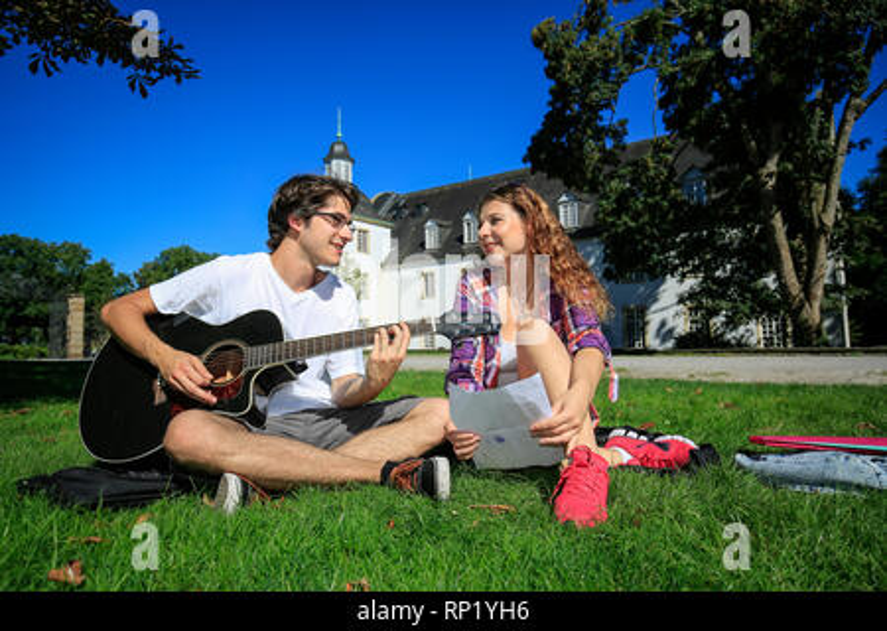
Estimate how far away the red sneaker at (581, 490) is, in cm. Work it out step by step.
Opposite edges: (583, 445), (583, 526)
Real span across the view ≈ 32.8 cm
Span in pixels = 526 - 445 = 81 px
Focal length ≈ 480 px
Distance = focal length × real span / span in pixels = 480 × 32.8 / 81 = 194.4 cm
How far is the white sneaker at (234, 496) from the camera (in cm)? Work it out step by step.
Opposite edges: (238, 475), (227, 514)
Real span across the view ≈ 17.2 cm
Span in pixels = √((238 - 227)² + (514 - 475)²) = 41 px
Distance = focal length × real span / span in pixels = 480 × 17.2 / 41 = 201.4 cm
